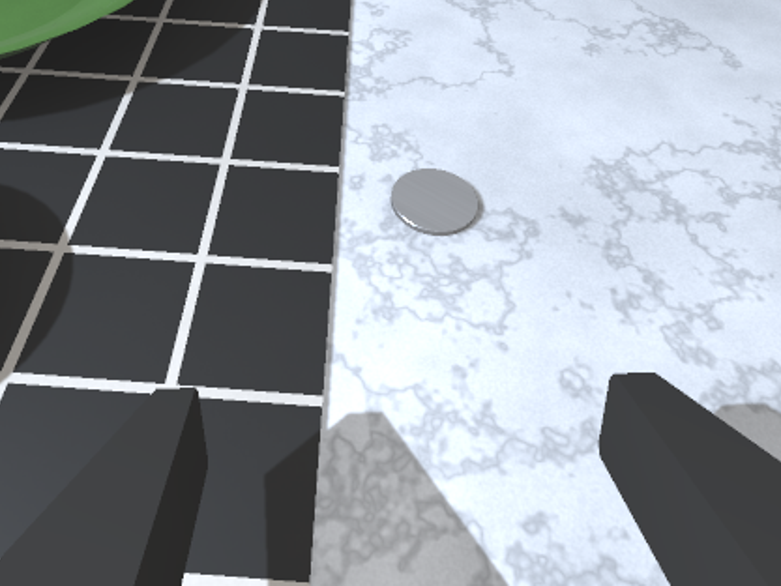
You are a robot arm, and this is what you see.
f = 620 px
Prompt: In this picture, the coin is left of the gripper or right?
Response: Right

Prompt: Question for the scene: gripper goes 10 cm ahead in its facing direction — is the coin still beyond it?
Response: Nope

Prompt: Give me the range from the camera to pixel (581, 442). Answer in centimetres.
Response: 12.4 cm

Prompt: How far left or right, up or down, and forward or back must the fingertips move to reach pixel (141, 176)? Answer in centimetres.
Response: 6.1 cm to the left, then 1.5 cm up, then 7.8 cm forward

